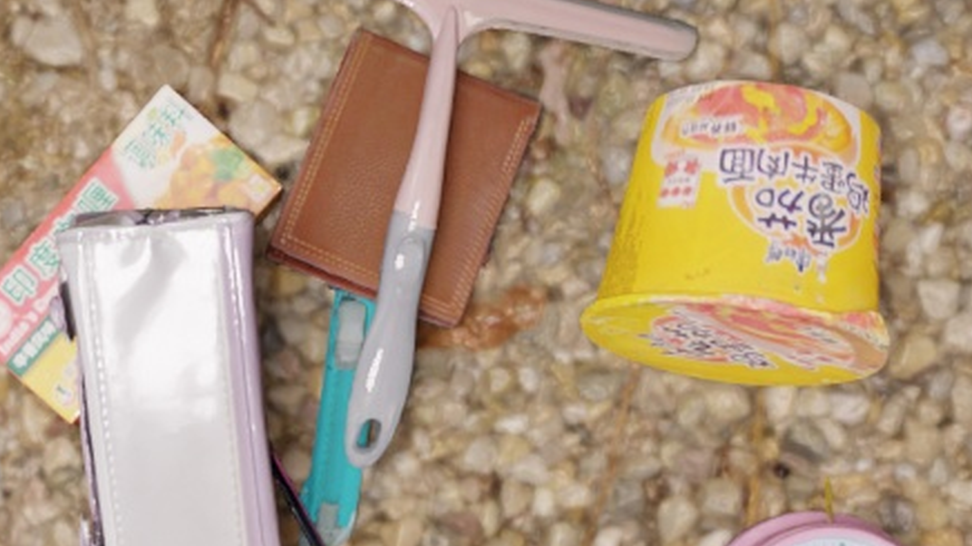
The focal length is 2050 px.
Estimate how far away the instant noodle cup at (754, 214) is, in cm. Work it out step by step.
Edges: (581, 324), (887, 324)
Physical size ≈ 14.1 cm
Size in the image = 887 − 581 = 306 px
Distance = focal length × physical size ÷ size in the image = 2050 × 14.1 ÷ 306 = 94.5 cm
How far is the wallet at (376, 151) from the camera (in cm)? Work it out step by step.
Edges: (425, 54), (332, 285)
Physical size ≈ 12.0 cm
Size in the image = √((425 − 332)² + (285 − 54)²) = 249 px
Distance = focal length × physical size ÷ size in the image = 2050 × 12.0 ÷ 249 = 98.8 cm
